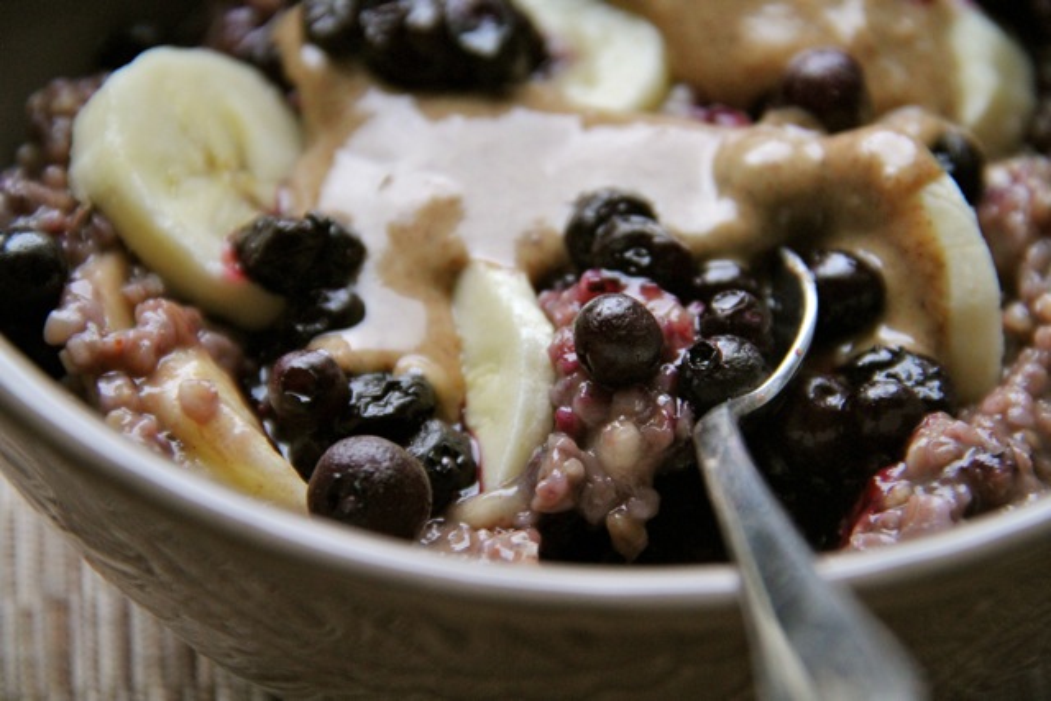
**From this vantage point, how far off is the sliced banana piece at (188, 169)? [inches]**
approximately 8.9in

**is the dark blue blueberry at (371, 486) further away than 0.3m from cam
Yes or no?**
no

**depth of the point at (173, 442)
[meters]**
approximately 0.200m

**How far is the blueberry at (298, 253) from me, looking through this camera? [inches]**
approximately 8.5in

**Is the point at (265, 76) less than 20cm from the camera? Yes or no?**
no

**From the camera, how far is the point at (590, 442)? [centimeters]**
approximately 20.2cm

